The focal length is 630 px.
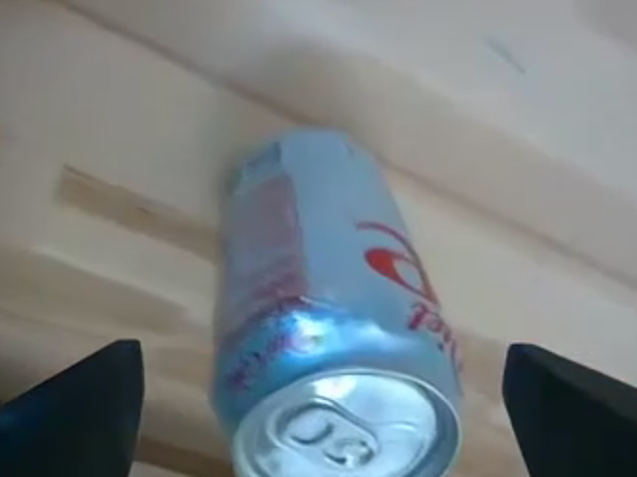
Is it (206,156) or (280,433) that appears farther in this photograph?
(206,156)

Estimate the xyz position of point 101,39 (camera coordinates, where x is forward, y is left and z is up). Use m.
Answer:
(0.208, 0.074, 0.068)

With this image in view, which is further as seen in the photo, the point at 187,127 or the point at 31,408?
the point at 187,127

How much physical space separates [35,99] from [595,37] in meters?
0.198

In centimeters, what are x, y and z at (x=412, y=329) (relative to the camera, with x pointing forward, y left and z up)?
(14.2, -2.1, -2.1)

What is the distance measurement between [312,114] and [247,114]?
2.4cm

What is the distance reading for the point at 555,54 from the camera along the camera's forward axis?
22.9cm

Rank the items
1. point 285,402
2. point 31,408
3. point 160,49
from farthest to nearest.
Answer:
point 160,49
point 285,402
point 31,408

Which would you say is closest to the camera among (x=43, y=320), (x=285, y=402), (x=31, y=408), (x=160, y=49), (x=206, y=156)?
(x=31, y=408)

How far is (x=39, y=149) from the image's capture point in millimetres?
226

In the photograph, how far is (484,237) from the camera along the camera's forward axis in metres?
0.268

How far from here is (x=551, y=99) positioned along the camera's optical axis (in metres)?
0.238

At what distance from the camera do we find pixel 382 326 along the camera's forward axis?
0.455 feet

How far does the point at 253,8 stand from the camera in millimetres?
209

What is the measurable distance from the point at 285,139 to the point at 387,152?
46 millimetres

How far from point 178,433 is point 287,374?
0.661 feet

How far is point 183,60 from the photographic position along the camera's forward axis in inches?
8.47

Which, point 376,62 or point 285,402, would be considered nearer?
point 285,402

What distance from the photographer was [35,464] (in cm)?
6.4

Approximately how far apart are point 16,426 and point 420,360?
0.091 meters

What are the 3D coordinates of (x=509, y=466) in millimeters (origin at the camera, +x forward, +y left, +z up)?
(352, -106, -128)

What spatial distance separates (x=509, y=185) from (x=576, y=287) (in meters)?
0.067

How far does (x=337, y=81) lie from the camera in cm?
22.6
